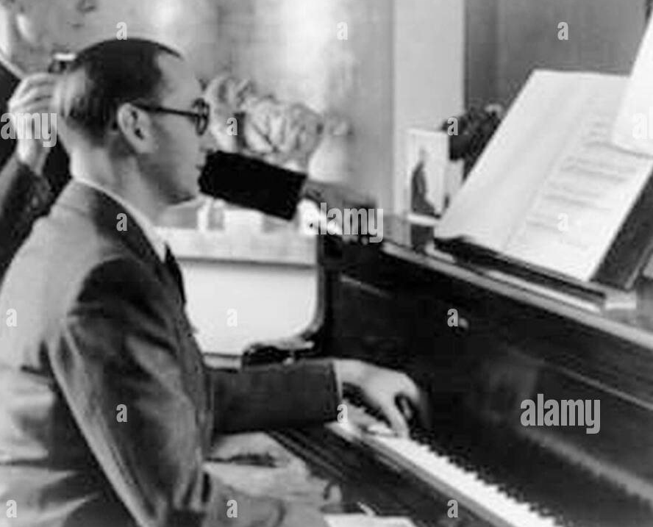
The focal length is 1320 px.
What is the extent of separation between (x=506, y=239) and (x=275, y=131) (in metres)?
0.35

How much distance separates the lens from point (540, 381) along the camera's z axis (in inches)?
62.9

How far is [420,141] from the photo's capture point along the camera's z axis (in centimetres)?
181

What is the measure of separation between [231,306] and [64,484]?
1.05 feet

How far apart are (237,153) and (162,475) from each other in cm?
44

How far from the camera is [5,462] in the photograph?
5.64 feet

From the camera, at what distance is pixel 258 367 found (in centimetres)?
179

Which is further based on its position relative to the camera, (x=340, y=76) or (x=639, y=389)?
(x=340, y=76)

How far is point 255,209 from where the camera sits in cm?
180

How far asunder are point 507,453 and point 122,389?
1.58ft

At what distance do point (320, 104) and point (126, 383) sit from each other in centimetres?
48

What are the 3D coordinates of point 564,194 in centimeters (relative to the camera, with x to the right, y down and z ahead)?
(30, -9, 164)

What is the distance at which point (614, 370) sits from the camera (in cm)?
149

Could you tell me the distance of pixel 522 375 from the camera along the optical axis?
162 centimetres

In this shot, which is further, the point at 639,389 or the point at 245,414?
the point at 245,414

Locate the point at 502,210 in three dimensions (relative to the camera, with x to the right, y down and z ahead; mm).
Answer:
(228, -69, 1712)

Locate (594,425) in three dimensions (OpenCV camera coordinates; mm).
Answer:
(309, 188, 1523)

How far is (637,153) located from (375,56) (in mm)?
474

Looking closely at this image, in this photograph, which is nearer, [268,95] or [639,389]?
[639,389]

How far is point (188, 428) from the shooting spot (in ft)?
5.51

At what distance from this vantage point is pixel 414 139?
5.96 ft
